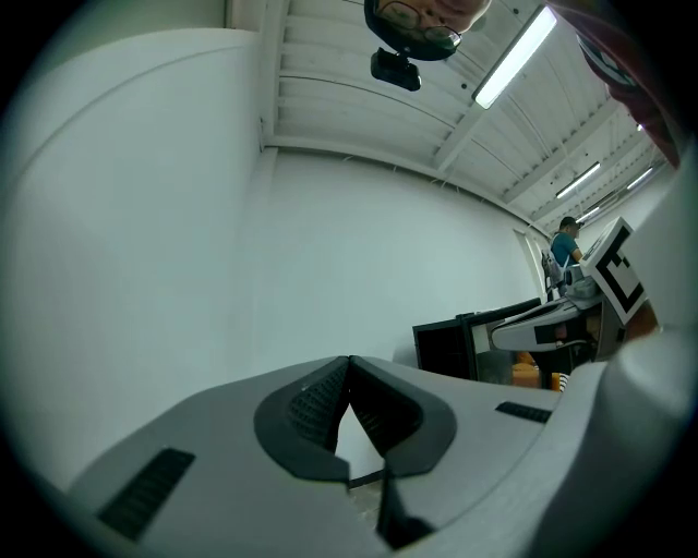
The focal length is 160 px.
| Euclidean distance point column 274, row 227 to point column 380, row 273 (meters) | 0.92 |
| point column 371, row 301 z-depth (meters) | 1.22 |
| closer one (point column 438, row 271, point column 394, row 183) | point column 438, row 271 |
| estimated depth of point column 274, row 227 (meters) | 1.19 |
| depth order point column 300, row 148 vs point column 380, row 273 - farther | point column 300, row 148 |
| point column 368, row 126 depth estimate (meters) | 1.53 |
